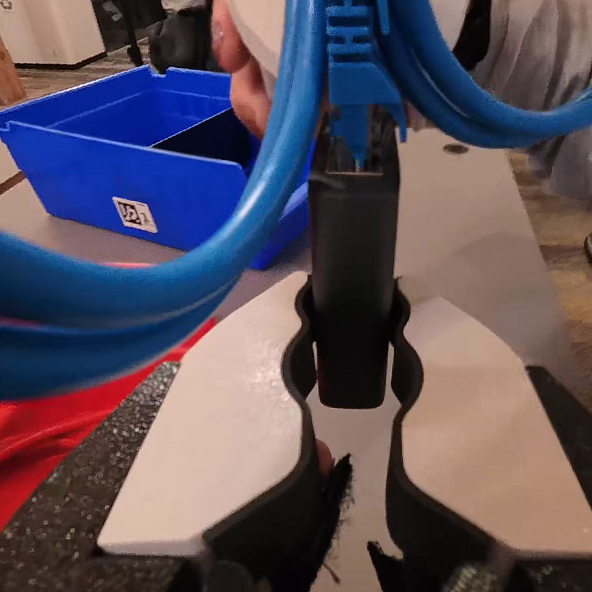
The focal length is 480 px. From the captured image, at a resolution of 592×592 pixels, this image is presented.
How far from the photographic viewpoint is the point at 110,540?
0.07 meters

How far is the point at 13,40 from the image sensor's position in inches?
164.87

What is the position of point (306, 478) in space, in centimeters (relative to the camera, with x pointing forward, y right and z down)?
(7.3, 0.2, 2.8)

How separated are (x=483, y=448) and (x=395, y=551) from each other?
0.18 m

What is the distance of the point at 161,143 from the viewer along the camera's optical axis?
463 millimetres

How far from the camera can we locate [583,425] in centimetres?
7.5

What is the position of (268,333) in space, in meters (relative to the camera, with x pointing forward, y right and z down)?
(0.103, -0.005, 0.008)

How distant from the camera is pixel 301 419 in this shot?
0.08m

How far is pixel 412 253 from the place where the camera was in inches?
17.15

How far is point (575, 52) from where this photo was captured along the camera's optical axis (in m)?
0.28

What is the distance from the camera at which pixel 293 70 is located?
82 mm

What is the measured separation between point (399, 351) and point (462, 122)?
4.8cm

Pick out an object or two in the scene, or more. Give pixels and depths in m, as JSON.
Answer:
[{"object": "black adapter", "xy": [351, 263], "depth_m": 0.099}, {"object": "table", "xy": [469, 238], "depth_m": 0.448}]
